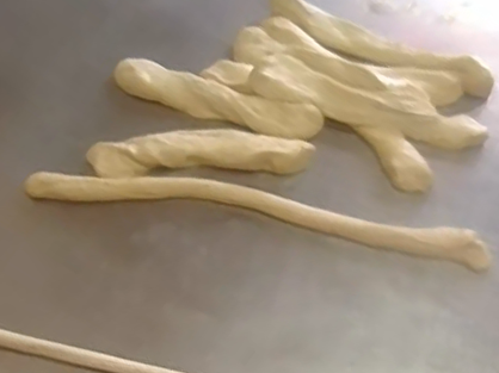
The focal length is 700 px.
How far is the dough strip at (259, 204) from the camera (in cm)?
55.7
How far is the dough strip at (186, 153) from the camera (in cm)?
58.4
